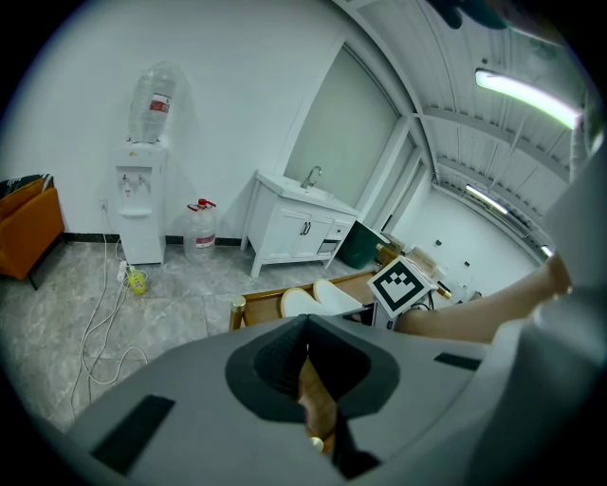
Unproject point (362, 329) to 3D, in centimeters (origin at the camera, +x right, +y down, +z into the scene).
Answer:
(3.7, 5.4, 7.7)

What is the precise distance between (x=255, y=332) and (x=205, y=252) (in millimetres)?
1277

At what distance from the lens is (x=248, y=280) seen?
1.154 m

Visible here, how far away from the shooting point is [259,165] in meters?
1.125

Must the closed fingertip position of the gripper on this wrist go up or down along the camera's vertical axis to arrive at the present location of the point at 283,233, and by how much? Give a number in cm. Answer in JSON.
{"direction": "up", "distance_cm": 13.5}

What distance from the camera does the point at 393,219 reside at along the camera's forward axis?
3168 mm

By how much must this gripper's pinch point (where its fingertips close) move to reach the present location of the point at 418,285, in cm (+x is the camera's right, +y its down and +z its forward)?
(13.8, -0.1, 3.8)

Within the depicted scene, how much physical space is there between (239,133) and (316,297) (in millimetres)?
1256

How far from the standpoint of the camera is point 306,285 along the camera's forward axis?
391 mm

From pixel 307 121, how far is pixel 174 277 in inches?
70.51

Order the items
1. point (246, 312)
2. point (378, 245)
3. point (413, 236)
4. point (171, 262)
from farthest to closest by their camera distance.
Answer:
point (413, 236)
point (171, 262)
point (378, 245)
point (246, 312)

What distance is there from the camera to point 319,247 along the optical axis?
1.417 meters

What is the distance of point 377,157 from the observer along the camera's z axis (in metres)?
1.888

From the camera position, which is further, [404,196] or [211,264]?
[404,196]

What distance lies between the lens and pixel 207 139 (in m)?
0.802

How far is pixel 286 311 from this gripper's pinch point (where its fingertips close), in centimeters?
20.8

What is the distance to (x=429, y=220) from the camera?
334.4 cm

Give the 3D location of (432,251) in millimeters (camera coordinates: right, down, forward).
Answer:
(3766, 213, 3299)

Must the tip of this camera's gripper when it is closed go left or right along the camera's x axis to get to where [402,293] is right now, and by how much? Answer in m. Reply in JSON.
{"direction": "right", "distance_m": 0.120}

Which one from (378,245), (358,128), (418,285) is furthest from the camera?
(358,128)

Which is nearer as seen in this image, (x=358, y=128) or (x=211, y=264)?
(x=211, y=264)

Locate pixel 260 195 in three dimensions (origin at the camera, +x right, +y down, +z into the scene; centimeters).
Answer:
(-35.4, -40.4, 112.5)

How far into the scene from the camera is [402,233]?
12.033 ft

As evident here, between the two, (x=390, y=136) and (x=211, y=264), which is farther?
(x=390, y=136)

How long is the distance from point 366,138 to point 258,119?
1466mm

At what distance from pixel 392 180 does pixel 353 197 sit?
44.30 inches

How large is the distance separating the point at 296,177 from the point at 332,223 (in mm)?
637
